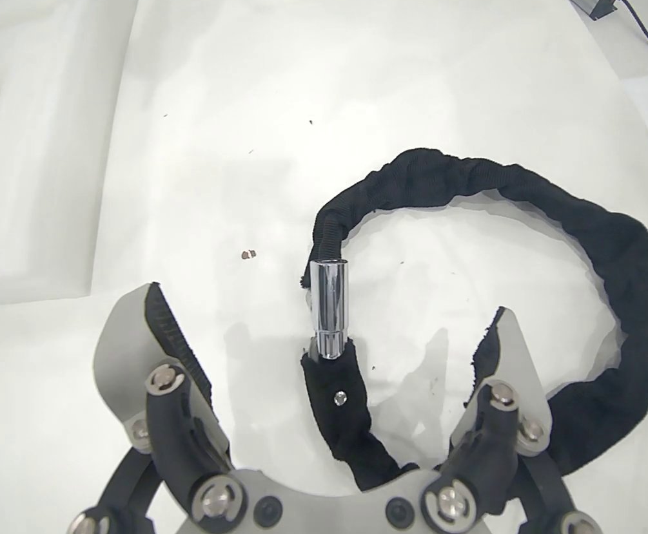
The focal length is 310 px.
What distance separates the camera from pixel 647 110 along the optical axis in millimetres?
482

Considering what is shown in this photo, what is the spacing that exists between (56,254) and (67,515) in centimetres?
15.5

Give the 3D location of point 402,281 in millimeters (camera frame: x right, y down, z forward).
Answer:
(47, 9, 184)

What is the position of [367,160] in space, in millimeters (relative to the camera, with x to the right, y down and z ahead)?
(30, -71, 211)

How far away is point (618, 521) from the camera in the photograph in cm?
13.0

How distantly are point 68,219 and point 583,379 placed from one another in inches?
12.76

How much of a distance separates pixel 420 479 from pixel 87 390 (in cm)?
21.1

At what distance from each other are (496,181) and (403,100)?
94 millimetres

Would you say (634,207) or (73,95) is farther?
(73,95)

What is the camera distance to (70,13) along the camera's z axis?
0.772 feet

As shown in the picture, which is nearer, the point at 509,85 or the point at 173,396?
the point at 173,396

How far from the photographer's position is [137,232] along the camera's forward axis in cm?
21.5

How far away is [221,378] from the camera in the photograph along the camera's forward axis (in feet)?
0.583

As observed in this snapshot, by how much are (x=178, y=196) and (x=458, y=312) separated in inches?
7.83

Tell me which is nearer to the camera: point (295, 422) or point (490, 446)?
point (490, 446)

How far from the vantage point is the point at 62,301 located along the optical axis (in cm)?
20.4

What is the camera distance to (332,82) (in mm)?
234

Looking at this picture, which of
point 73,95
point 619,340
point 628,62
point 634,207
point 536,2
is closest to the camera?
point 619,340

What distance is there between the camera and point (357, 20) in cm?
25.0

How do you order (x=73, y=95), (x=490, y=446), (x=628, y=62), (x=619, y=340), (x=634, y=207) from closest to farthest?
(x=490, y=446) → (x=619, y=340) → (x=634, y=207) → (x=73, y=95) → (x=628, y=62)

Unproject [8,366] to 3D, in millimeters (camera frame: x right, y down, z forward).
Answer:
(-209, 64, 193)

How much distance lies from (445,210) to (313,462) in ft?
0.554

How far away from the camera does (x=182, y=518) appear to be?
155 mm
